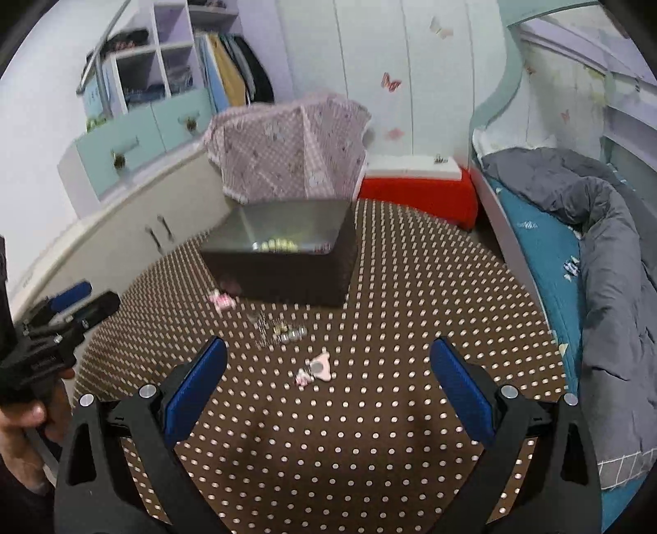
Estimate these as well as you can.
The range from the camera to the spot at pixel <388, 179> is 130 centimetres.
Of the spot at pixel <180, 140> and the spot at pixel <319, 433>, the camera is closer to the spot at pixel <319, 433>.
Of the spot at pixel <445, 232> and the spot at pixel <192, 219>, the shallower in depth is the spot at pixel <445, 232>.
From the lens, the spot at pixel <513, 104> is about 97 centimetres away.
